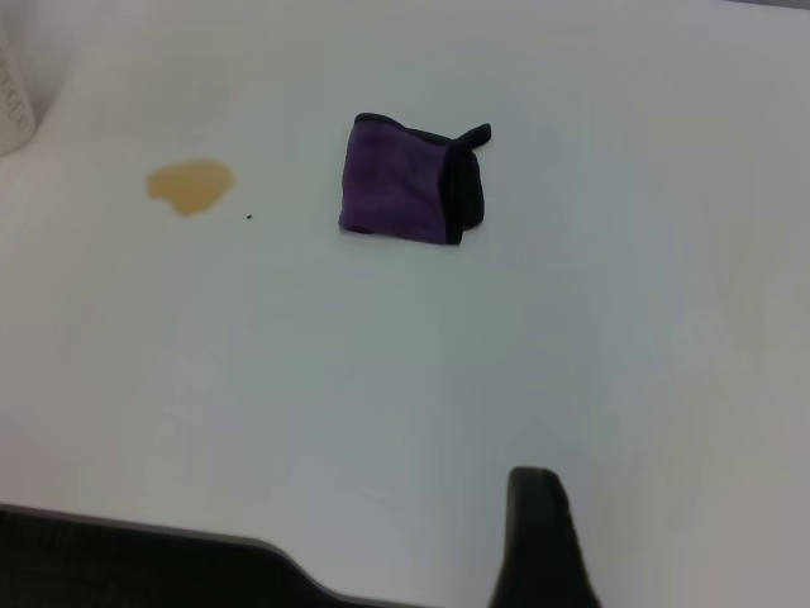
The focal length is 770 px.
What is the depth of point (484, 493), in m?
0.485
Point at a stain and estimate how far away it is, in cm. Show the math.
Location: (193, 186)
Endpoints: (149, 196), (233, 179)
Apparent size = √((233 − 149)² + (196 − 179)²) = 86 px
Physical size ≈ 6.5 cm
Depth = focal length × physical size ÷ apparent size = 770 × 6.5 ÷ 86 = 58.2 cm
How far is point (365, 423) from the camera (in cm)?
50.9
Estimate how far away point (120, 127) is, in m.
0.647
